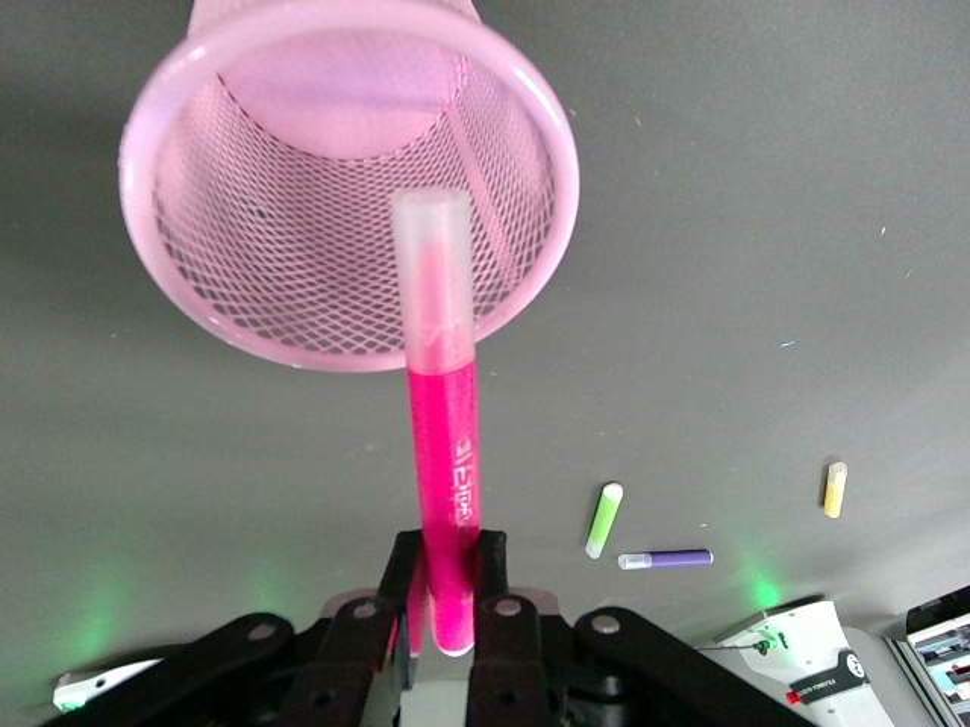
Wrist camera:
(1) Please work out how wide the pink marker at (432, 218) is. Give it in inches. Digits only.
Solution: 0.6
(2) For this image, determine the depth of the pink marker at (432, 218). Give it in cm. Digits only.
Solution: 10.6
